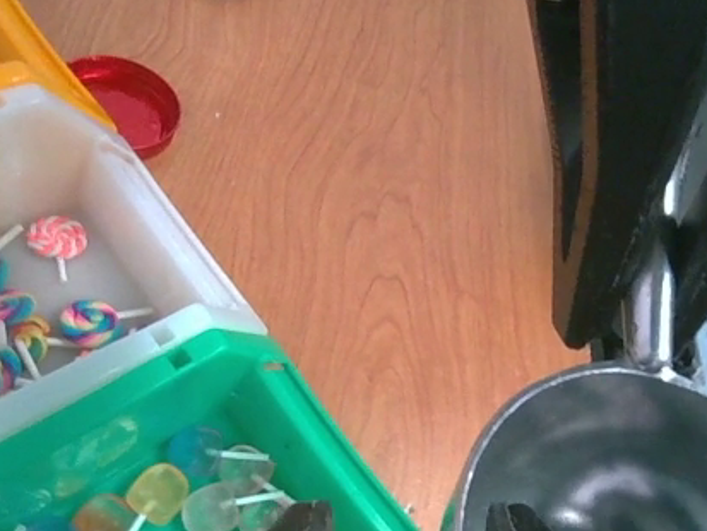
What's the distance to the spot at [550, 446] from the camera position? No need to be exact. Looks like 11 centimeters.
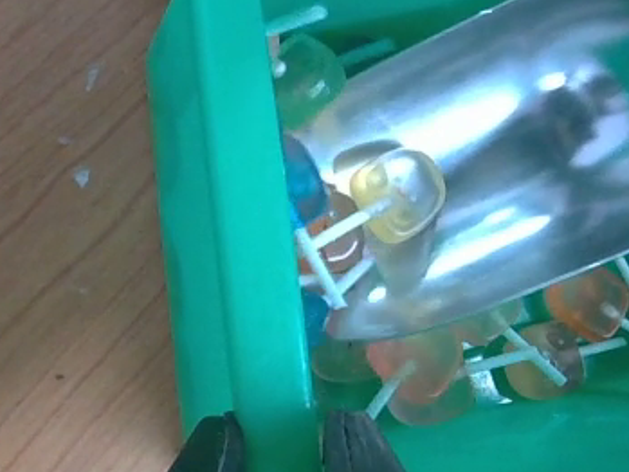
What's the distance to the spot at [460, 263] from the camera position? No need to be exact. Looks like 15 centimeters.
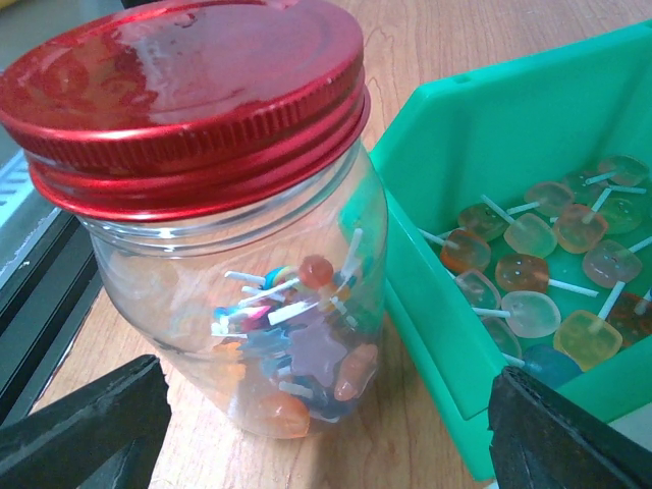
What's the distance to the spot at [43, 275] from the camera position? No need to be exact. Looks like 22 centimeters.
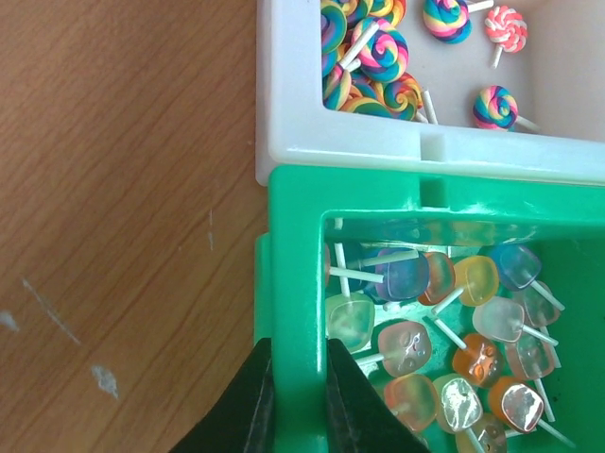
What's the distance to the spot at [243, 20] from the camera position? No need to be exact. Looks like 16 centimeters.
